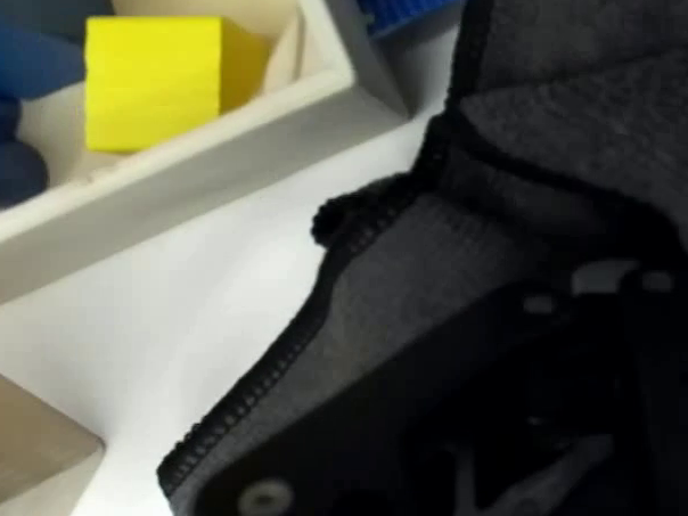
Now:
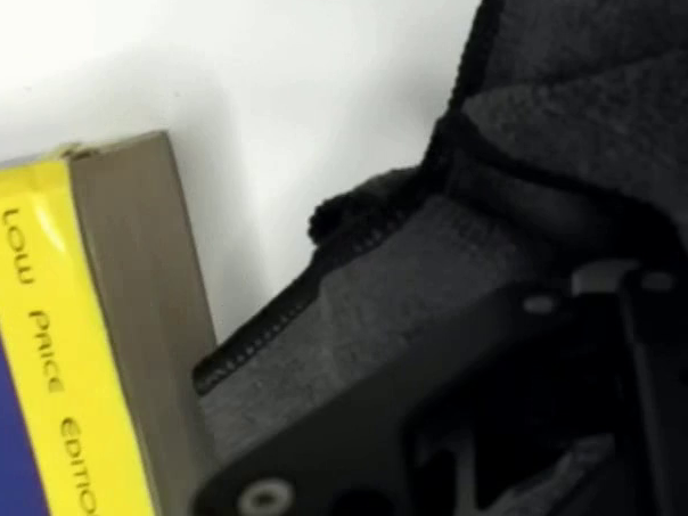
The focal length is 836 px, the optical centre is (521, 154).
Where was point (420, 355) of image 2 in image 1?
on the gripper
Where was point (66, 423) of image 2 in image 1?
out of view
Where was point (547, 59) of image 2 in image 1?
moved
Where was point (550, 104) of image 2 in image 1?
moved
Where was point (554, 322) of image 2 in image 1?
on the gripper
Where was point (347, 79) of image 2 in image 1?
out of view
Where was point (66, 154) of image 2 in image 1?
out of view
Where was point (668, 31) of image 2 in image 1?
moved
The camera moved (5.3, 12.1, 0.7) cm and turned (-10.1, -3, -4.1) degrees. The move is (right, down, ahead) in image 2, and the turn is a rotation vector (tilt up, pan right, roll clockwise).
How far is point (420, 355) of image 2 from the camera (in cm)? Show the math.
Match in image 1: it moves with the camera, so can't triangulate
Depth ≈ 10.8 cm
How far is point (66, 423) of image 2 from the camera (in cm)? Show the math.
Match in image 1: out of view, so can't triangulate
Depth ≈ 18.0 cm
